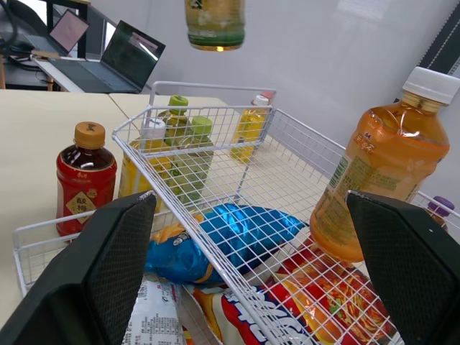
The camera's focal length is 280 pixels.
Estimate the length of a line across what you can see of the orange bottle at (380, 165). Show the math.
True span ≈ 15.8 cm
Edge pixels: (321, 247), (448, 75)
Span in the image = sqrt((448 - 321)^2 + (247 - 75)^2) = 214 px
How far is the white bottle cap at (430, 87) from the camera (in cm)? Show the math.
True span ≈ 1.8 cm
Edge pixels: (427, 98), (436, 72)
Span in the image = sqrt((436 - 427)^2 + (98 - 72)^2) = 28 px
Distance = focal length * true span / span in the image = 280 * 1.8 / 28 = 18.0 cm
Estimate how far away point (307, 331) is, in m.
0.24
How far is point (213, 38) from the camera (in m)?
0.25
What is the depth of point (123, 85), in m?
1.16
